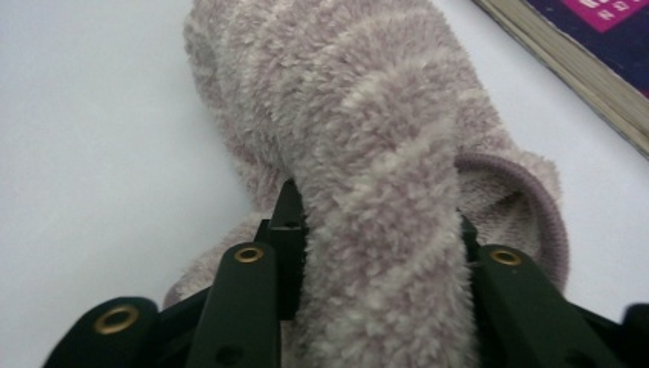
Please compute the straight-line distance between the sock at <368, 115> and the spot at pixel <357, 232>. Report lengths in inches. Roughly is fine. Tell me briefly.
From the sock at <368, 115> to the spot at pixel <357, 232> it is 1 in.
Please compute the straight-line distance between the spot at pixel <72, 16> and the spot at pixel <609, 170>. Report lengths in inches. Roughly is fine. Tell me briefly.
From the spot at pixel <72, 16> to the spot at pixel <609, 170> it is 11 in.
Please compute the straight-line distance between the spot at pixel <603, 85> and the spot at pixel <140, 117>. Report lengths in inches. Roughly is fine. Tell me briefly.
From the spot at pixel <603, 85> to the spot at pixel <140, 117> it is 8 in.
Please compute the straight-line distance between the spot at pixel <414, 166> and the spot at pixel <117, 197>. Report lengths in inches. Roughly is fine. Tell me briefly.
From the spot at pixel <414, 166> to the spot at pixel <117, 197> it is 5 in.
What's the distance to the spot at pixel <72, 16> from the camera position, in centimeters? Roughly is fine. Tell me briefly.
Seen from the camera, the spot at pixel <72, 16> lies at a depth of 19 cm.
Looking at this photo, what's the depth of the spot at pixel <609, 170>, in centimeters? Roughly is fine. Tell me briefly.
The distance between the lens and the spot at pixel <609, 170> is 12 cm.
